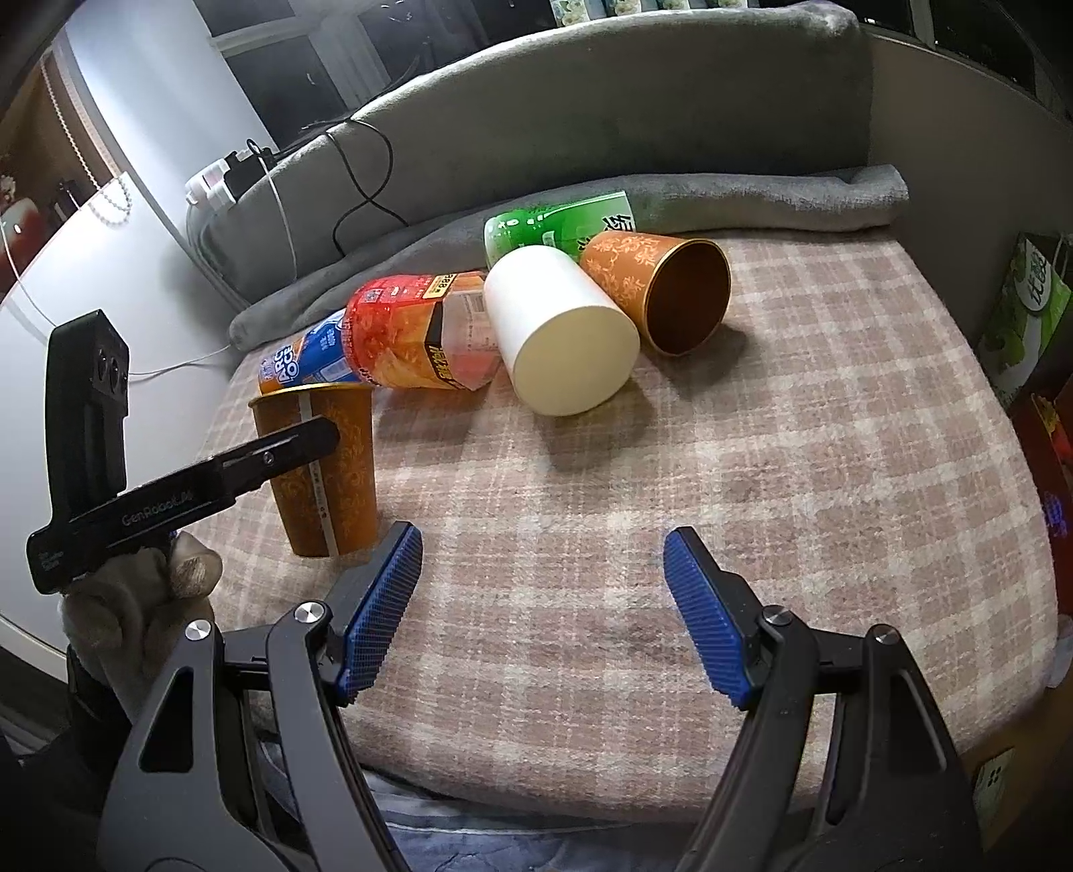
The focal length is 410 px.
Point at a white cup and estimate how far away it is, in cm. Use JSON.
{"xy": [568, 346], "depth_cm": 20.9}
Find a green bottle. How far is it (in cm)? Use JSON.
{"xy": [568, 225], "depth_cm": 28.5}
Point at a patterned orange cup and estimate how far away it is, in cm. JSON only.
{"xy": [672, 286], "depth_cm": 25.7}
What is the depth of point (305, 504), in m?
0.180
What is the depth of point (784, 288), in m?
0.251
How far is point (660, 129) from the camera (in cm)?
28.3
